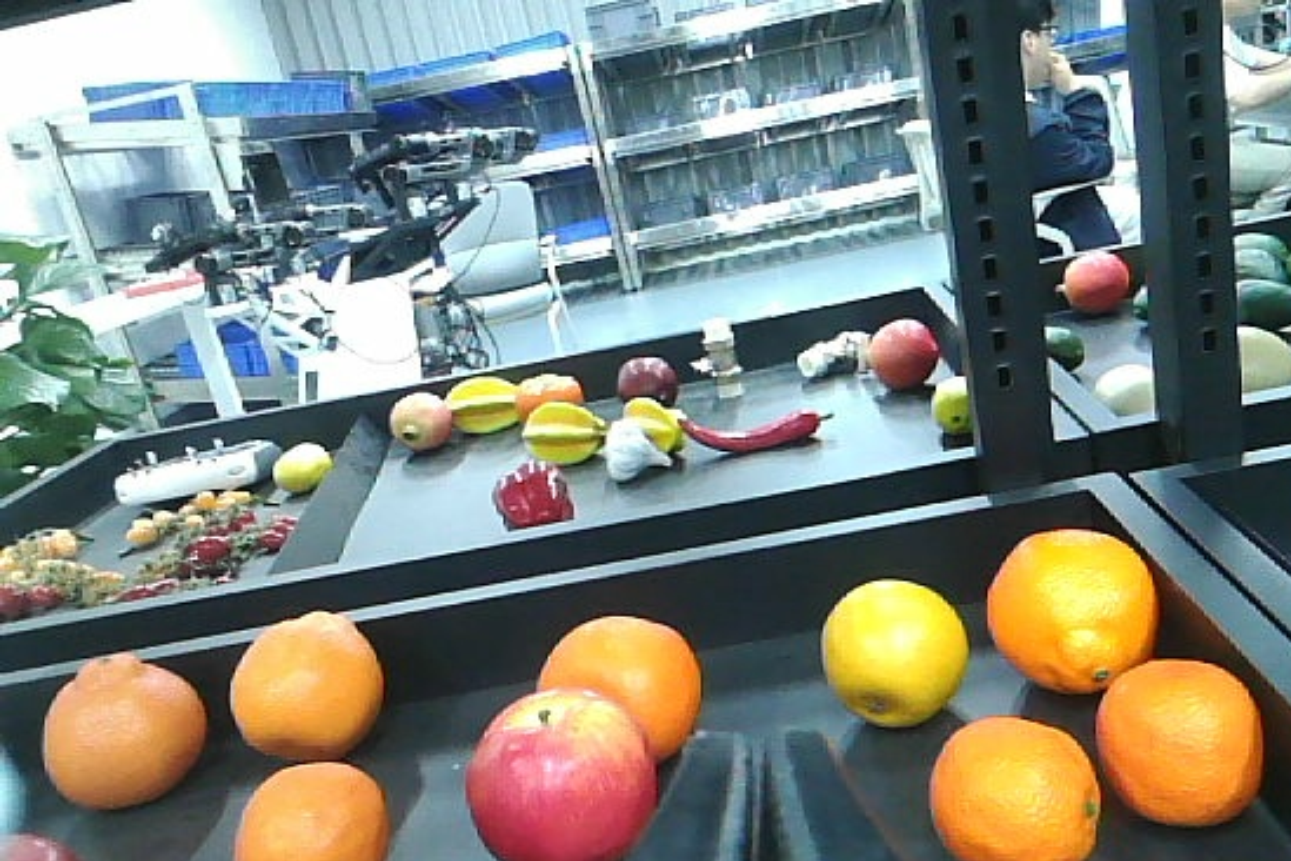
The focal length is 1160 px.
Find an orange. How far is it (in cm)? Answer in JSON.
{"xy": [1179, 723], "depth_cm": 52.1}
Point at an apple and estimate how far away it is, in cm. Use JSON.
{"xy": [560, 777], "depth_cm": 56.2}
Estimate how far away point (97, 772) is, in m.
0.74
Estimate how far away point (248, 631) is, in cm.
83.6
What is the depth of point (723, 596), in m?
0.81
